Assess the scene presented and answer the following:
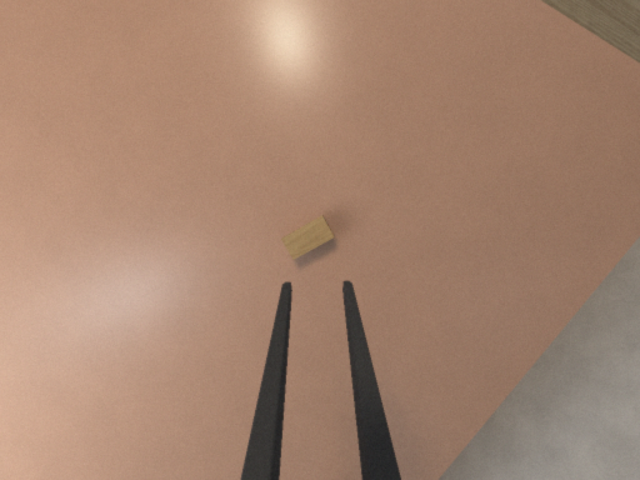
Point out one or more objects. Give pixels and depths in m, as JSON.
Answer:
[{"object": "block", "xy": [308, 238], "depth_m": 0.269}]

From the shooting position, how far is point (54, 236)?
0.308m

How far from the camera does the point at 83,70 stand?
0.276 metres

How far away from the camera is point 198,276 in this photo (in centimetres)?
30.5

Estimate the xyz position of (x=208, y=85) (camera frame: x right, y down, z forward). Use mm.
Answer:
(-128, -177, 271)

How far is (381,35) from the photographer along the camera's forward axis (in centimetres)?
25.4

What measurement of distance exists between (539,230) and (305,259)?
275 millimetres

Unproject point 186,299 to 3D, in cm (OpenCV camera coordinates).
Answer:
(-17.5, 7.8, 31.0)

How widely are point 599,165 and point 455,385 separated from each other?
30.5 centimetres

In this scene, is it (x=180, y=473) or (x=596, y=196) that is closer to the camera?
(x=596, y=196)

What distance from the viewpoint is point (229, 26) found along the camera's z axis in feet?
0.857

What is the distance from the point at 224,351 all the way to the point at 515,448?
0.541 metres

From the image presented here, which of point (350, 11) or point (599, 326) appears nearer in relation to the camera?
point (350, 11)

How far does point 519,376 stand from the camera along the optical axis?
0.984ft

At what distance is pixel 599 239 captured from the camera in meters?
0.271

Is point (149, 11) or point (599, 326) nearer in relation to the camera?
point (149, 11)

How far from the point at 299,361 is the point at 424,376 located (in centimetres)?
16.4

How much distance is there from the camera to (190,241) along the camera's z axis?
29.8 centimetres
